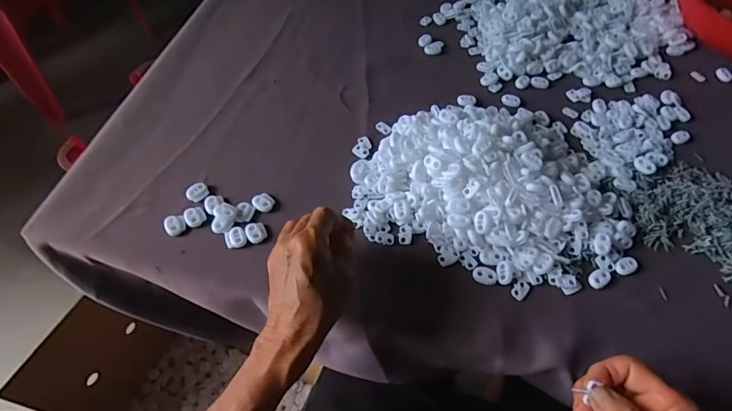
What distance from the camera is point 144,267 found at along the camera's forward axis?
0.414 meters

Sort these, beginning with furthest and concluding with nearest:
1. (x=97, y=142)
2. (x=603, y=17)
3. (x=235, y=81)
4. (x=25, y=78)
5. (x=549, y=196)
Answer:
(x=25, y=78) → (x=603, y=17) → (x=235, y=81) → (x=97, y=142) → (x=549, y=196)

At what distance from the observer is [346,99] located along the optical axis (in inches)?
21.29

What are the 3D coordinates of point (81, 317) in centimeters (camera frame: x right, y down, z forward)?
(-43.1, 17.0, 67.2)

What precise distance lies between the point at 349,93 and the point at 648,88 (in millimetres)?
382

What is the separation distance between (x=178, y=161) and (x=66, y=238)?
0.132m

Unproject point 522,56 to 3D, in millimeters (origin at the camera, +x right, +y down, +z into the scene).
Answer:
(203, -193, 576)

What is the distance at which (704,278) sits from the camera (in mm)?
427

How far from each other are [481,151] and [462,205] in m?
0.058

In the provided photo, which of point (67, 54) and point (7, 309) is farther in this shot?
point (7, 309)

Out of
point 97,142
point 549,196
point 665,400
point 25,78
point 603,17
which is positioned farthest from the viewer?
point 25,78

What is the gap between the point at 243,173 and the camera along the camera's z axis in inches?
18.78

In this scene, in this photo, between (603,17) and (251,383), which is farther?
(603,17)

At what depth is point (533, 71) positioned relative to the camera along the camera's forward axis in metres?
0.574

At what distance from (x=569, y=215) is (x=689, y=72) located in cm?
34.5

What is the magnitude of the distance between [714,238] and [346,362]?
1.270ft

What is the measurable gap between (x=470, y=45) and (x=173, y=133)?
402mm

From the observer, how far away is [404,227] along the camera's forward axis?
0.441 meters

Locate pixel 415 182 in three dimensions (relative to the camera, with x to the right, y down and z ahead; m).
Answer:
(0.051, -0.023, 0.454)

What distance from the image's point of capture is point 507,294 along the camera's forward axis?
0.409 m

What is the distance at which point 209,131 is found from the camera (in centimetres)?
52.0

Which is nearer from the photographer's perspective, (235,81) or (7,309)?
(235,81)

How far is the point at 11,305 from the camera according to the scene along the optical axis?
4.567ft
